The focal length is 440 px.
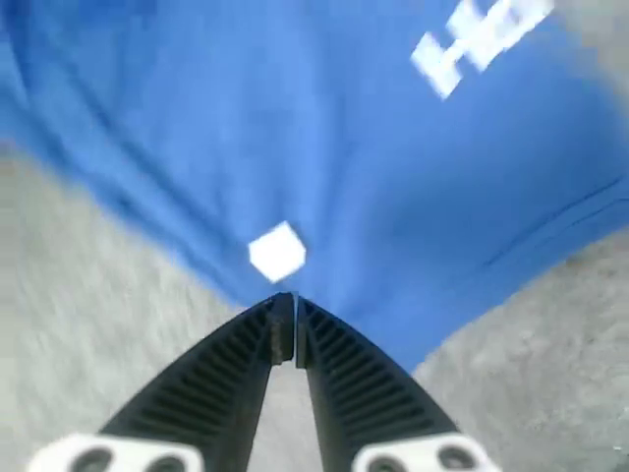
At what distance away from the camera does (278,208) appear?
0.547ft

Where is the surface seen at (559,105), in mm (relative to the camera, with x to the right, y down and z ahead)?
(81, -45, 152)

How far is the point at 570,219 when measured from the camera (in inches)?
6.61

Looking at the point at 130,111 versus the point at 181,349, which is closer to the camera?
the point at 130,111

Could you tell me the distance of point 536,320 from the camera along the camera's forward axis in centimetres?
18.7

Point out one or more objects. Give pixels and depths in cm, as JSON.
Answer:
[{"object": "blue shirt", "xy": [343, 147], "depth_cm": 15.9}, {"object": "small white tag", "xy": [277, 251], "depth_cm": 17.3}]

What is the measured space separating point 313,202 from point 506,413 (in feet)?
0.447

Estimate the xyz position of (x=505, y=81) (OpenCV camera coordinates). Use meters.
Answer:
(0.061, -0.052, 0.149)

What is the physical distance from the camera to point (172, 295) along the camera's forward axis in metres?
0.184

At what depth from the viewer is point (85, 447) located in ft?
0.232

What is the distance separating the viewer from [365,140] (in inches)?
6.21

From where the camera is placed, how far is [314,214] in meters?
0.167

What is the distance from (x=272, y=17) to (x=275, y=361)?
0.107 metres

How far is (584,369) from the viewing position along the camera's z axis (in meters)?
0.196

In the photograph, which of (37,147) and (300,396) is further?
(300,396)

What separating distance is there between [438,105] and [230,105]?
0.236 ft

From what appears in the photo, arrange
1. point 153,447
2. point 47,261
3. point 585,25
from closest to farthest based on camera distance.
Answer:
point 153,447
point 585,25
point 47,261

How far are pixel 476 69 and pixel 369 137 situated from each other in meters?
0.041
